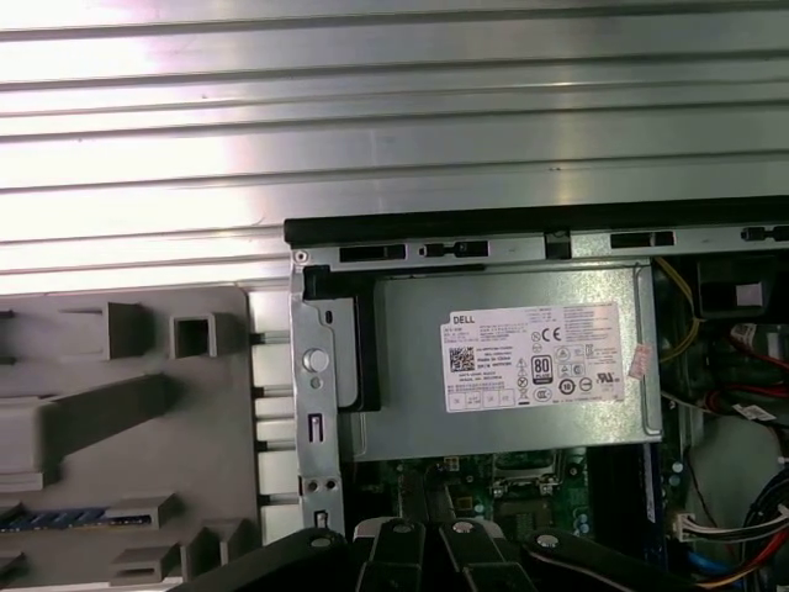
- How much jaw opening does the power supply box require? A rough figure will do.
- 3 in
- Guess the length of the power supply box. A rough figure will do.
- 4 in
- Estimate the distance between the camera and the tray. A rough figure will do.
- 14 in
